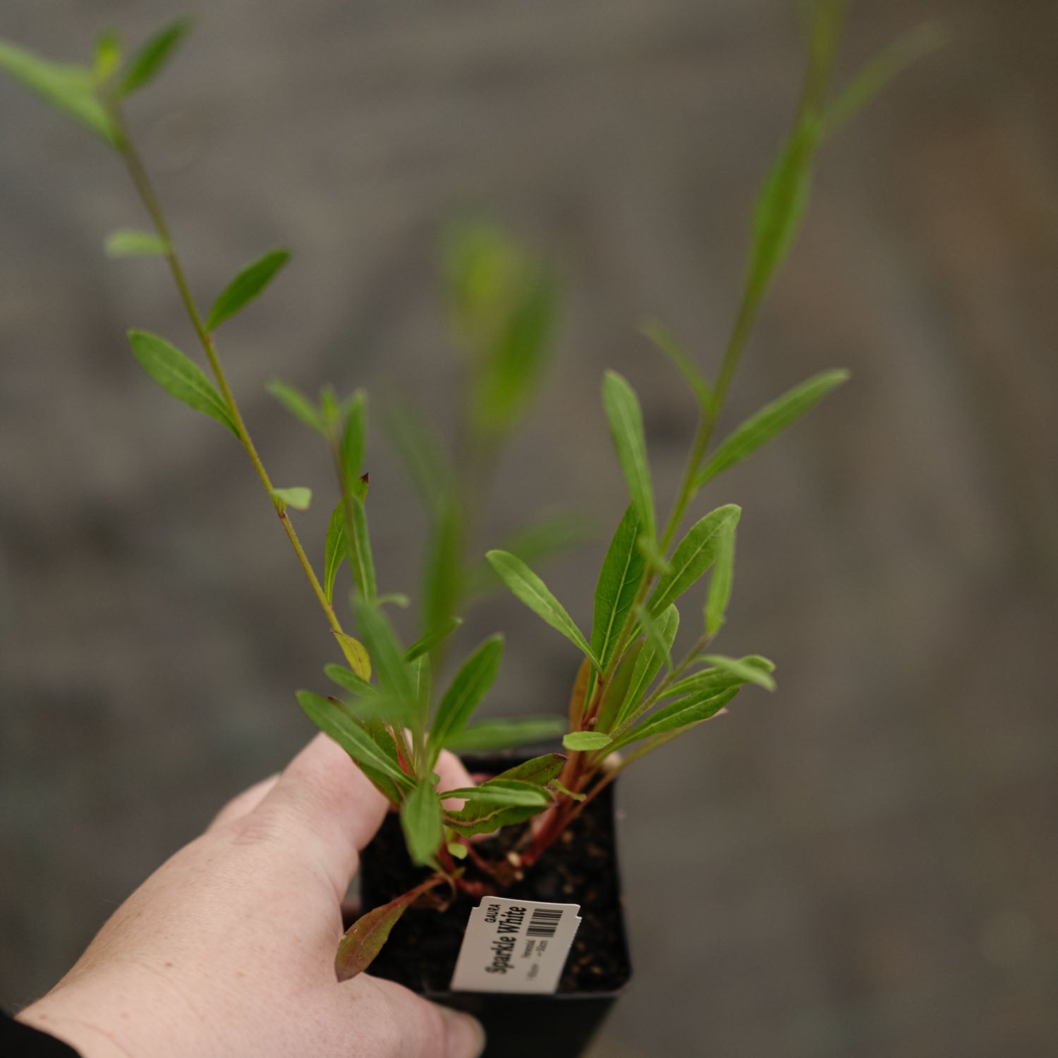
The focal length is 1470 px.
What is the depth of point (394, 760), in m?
0.366
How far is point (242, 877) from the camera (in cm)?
39.7
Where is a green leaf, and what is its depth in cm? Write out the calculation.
Location: (782, 204)
Opposite edges: (755, 298), (807, 118)
Size in the image = √((807 - 755)² + (298 - 118)²) = 187 px
Real size ≈ 3.4 cm
Depth = focal length × real size / size in the image = 1470 × 3.4 / 187 = 26.7 cm
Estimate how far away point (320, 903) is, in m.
0.401
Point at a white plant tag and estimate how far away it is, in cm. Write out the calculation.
Location: (515, 946)
Opposite edges: (452, 977), (580, 920)
Size in the image = √((580 - 452)² + (977 - 920)²) = 140 px
Real size ≈ 3.8 cm
Depth = focal length × real size / size in the image = 1470 × 3.8 / 140 = 39.9 cm
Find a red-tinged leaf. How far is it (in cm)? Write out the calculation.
Location: (374, 932)
Opposite edges: (334, 973), (435, 875)
Size in the image = √((435 - 334)² + (973 - 875)²) = 141 px
Real size ≈ 3.6 cm
Depth = focal length × real size / size in the image = 1470 × 3.6 / 141 = 37.5 cm
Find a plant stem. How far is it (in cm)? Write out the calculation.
Location: (209, 342)
Opposite edges: (107, 105), (336, 630)
Size in the image = √((336 - 107)² + (630 - 105)²) = 573 px
Real size ≈ 11.5 cm
Depth = focal length × real size / size in the image = 1470 × 11.5 / 573 = 29.5 cm
